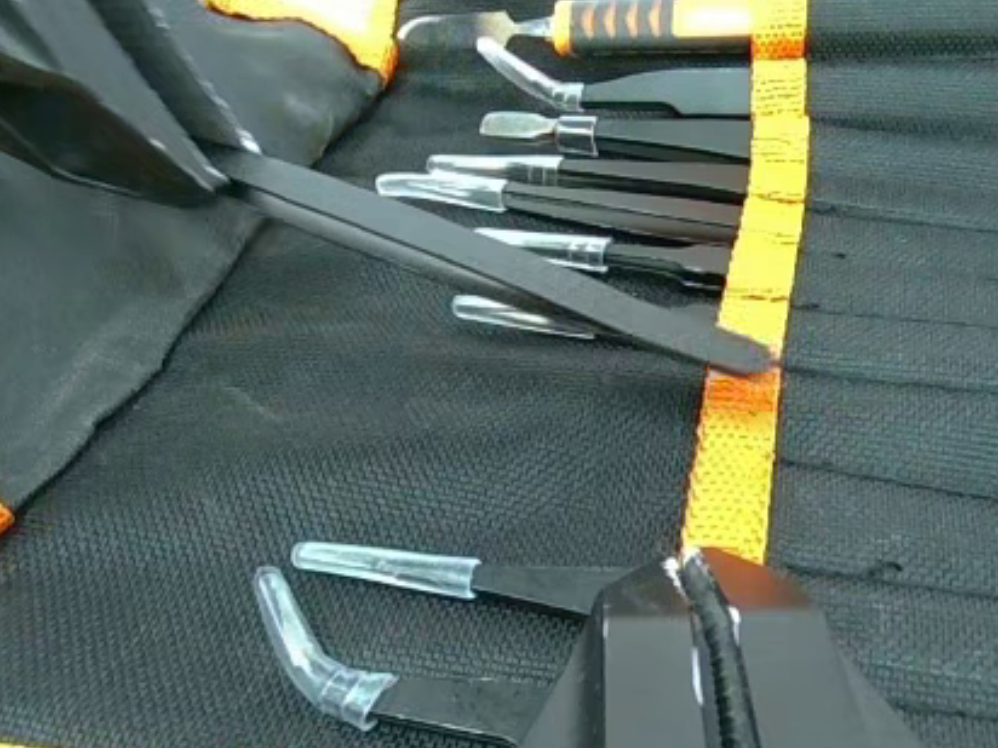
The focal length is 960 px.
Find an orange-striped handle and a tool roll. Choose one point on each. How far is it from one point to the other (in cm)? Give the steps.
Orange-striped handle: pixel (708, 20), depth ≈ 18.3 cm
Tool roll: pixel (100, 400), depth ≈ 13.5 cm
Gap across the image ≈ 12.1 cm
Depth gap = 18.3 - 13.5 = 4.8 cm
Total distance = √(gap across the image² + depth gap²) = √(12.1² + 4.8²) = 13.0 cm
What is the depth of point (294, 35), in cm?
19.7
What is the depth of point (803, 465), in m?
0.122
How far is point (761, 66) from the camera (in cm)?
18.3
